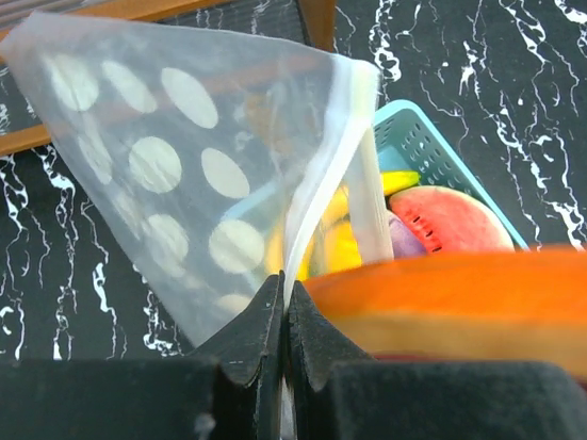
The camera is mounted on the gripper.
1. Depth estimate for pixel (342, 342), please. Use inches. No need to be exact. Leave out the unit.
3
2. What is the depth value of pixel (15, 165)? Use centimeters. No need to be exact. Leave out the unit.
47
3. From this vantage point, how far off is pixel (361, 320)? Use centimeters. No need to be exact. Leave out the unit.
10
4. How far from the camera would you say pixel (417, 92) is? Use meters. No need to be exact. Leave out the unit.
0.46
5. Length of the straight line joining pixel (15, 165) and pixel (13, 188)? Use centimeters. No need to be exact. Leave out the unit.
3
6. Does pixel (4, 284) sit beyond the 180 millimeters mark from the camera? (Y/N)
Y
